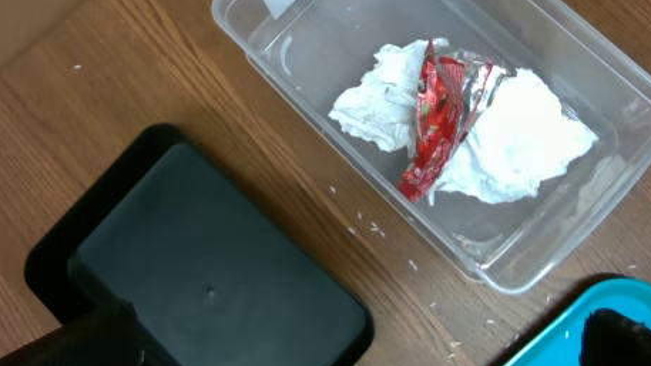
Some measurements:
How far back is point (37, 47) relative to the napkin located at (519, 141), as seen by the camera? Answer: 11.3 centimetres.
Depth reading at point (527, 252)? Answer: Its depth is about 39.7 centimetres.
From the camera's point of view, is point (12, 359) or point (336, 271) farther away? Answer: Point (336, 271) sits farther back.
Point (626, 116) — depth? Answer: Close to 35.1 centimetres.
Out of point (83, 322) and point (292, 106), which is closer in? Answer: Point (83, 322) is in front.
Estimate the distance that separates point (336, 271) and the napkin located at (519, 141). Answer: Close to 19.7 centimetres.
